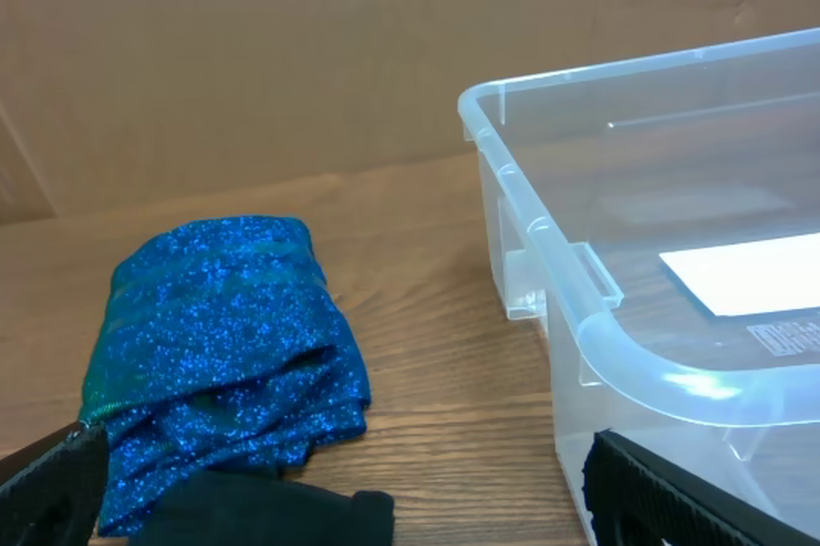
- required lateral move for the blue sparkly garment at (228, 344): Left
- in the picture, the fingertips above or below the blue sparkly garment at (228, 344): Below
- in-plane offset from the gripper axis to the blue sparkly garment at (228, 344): Left by 6.6 cm, then down by 8.7 cm
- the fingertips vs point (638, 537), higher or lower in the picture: Higher
